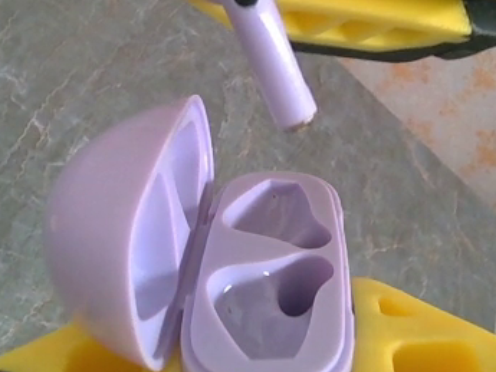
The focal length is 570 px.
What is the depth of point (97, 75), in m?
0.398
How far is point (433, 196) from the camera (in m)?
0.570
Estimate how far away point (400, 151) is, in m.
0.589
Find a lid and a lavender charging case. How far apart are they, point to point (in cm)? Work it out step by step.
Lid: at (127, 203), depth ≈ 6.1 cm
Lavender charging case: at (232, 275), depth ≈ 7.4 cm
Offset across the image ≈ 1.6 cm
Depth offset = 7.4 − 6.1 = 1.3 cm
Distance = √(offset across the image² + depth offset²) = √(1.6² + 1.3²) = 2.1 cm
